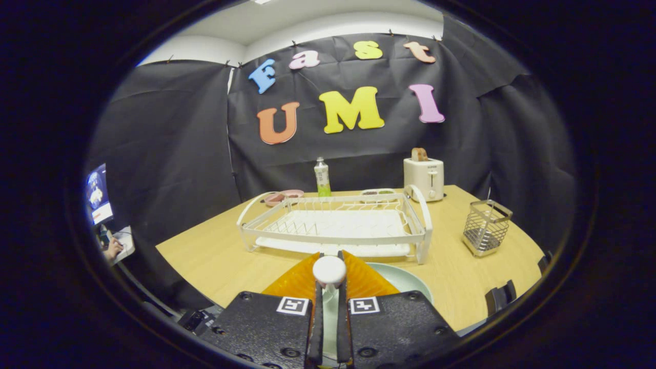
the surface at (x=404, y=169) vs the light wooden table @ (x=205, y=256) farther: The surface at (x=404, y=169)
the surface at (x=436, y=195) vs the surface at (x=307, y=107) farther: The surface at (x=307, y=107)
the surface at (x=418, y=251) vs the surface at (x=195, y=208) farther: The surface at (x=195, y=208)
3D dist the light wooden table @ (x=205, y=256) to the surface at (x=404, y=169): 83 cm
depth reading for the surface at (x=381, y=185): 89 cm
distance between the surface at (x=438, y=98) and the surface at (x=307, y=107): 82 cm
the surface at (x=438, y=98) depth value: 68 cm
